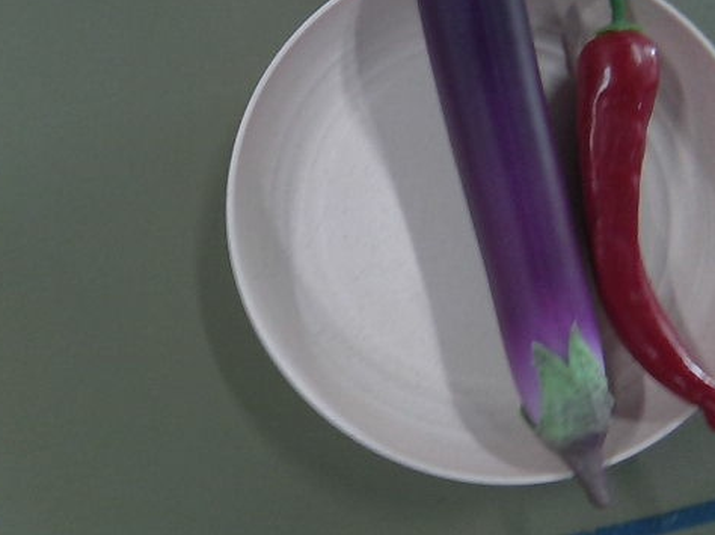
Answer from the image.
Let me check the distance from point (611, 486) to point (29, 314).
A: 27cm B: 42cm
A: 27cm

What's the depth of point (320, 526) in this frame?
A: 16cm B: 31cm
B: 31cm

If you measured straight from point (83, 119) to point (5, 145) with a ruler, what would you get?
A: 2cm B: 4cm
B: 4cm

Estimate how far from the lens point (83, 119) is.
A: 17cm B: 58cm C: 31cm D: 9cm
C: 31cm

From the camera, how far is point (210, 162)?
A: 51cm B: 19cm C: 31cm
C: 31cm

